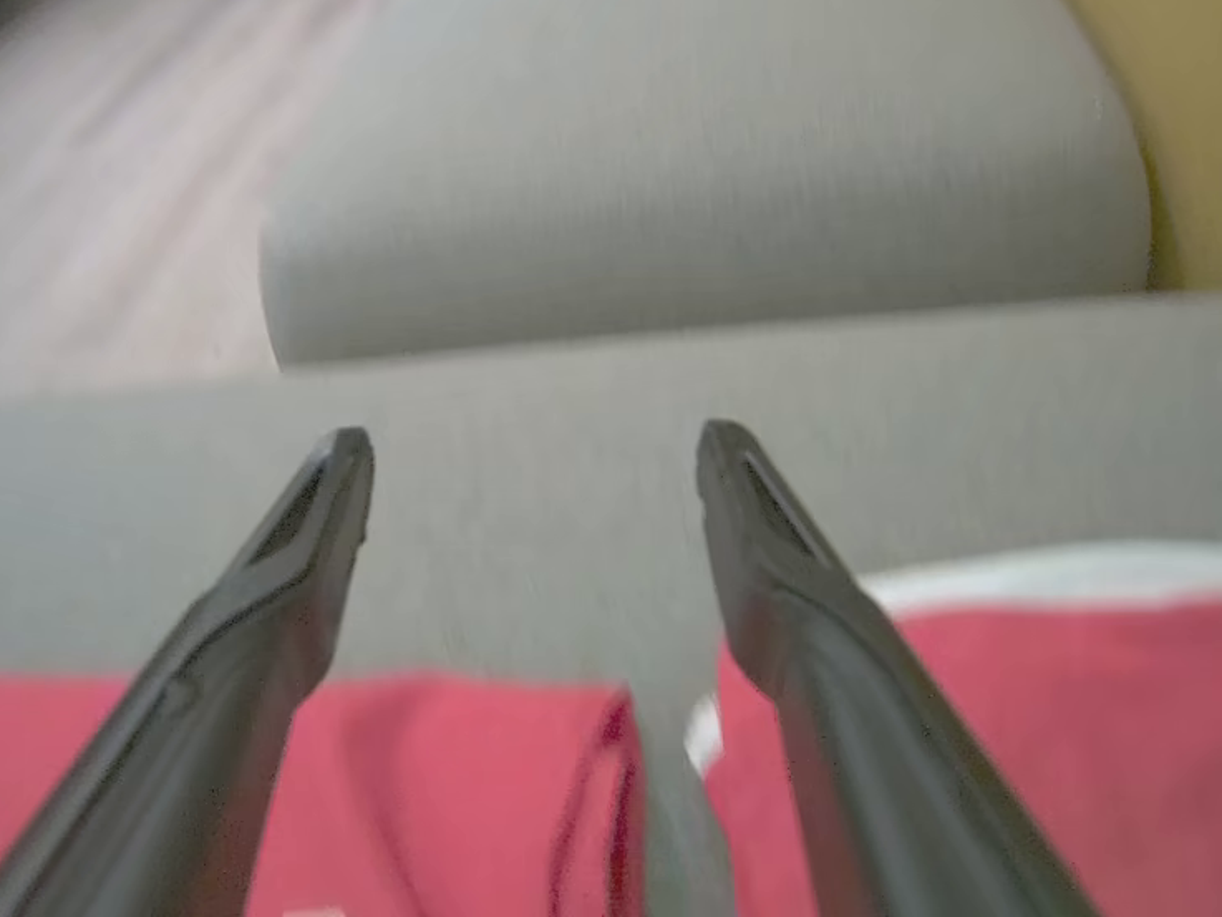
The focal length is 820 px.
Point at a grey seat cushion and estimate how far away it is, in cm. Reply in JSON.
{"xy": [725, 101], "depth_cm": 49.1}
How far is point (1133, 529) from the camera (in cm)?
24.2
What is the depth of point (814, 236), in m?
0.455
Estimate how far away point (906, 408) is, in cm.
29.9
